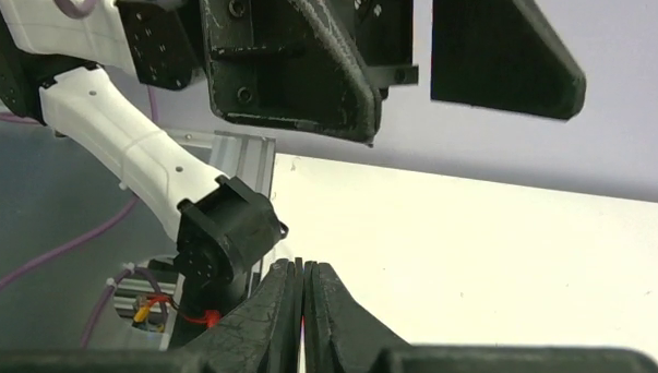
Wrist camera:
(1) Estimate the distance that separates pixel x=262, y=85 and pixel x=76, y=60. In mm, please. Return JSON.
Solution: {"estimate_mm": 375}
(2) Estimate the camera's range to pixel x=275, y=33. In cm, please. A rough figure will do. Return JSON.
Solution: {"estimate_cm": 15}
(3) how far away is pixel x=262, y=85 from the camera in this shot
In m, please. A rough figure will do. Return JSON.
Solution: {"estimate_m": 0.17}
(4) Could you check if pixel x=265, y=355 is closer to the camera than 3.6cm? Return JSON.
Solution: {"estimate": false}
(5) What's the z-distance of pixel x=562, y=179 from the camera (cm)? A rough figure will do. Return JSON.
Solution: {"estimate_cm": 78}
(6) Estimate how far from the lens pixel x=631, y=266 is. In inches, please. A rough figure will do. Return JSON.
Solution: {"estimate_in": 26}
